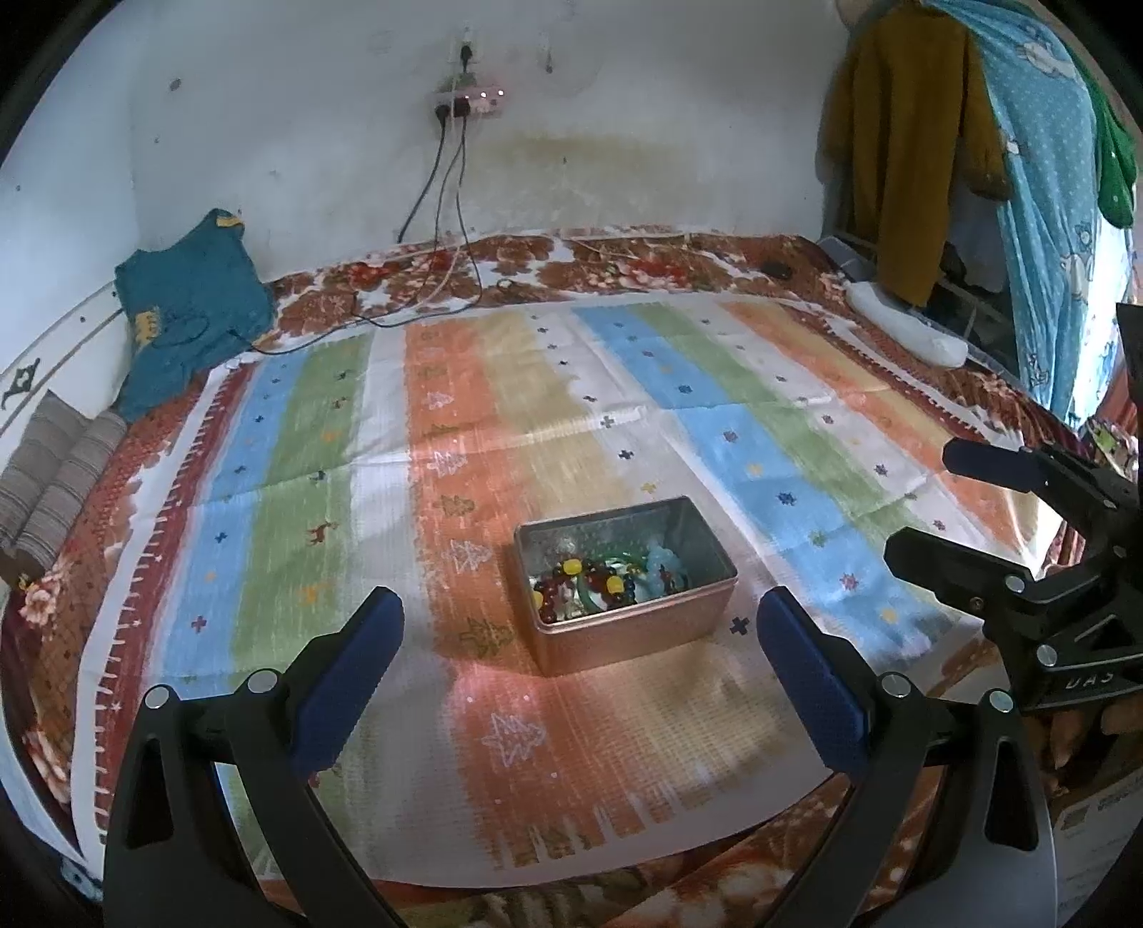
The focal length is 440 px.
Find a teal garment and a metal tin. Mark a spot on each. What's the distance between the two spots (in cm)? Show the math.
Teal garment: pixel (223, 291), depth ≈ 67.7 cm
Metal tin: pixel (625, 632), depth ≈ 27.0 cm
Gap across the image ≈ 96.5 cm
Depth gap = 67.7 − 27.0 = 40.7 cm
Straight-line distance = √(gap across the image² + depth gap²) = √(96.5² + 40.7²) = 104.7 cm
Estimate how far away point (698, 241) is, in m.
1.09
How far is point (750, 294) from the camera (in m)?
0.97
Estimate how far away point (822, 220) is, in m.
1.17
